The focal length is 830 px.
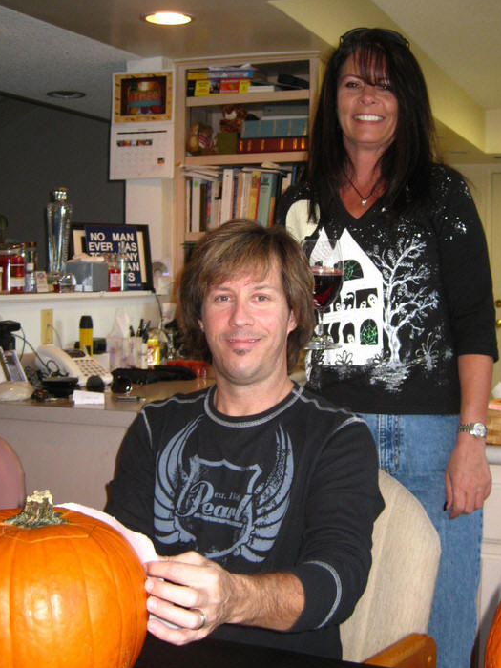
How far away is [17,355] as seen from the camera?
281 cm

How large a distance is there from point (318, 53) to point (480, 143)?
4.29 metres

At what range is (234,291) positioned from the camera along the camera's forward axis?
1.39m

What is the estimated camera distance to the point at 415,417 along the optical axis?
1.67m

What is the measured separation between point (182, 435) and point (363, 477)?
0.31m

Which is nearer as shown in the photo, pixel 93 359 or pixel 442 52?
pixel 93 359

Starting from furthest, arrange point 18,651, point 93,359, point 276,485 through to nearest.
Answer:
1. point 93,359
2. point 276,485
3. point 18,651

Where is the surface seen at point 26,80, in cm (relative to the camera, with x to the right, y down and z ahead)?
(-118, -133, 447)

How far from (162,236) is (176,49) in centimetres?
82

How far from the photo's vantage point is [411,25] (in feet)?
16.4

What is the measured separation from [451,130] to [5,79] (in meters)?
3.22

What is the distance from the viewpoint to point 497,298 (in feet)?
25.1

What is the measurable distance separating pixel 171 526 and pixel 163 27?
2601mm

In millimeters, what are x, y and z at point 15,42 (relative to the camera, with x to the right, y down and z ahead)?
(-1027, -1274, 3724)

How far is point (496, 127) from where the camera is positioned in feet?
25.6

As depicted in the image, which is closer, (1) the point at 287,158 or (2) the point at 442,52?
(1) the point at 287,158

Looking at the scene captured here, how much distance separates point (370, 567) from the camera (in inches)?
46.5

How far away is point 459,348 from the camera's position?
1.68 meters

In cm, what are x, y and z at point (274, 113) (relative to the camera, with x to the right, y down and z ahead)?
(11, -102, 390)

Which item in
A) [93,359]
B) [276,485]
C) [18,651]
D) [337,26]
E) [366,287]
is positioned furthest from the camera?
[337,26]

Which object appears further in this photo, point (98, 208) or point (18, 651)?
point (98, 208)

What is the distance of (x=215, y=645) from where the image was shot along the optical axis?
3.31ft

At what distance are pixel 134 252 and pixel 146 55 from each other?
2.96ft
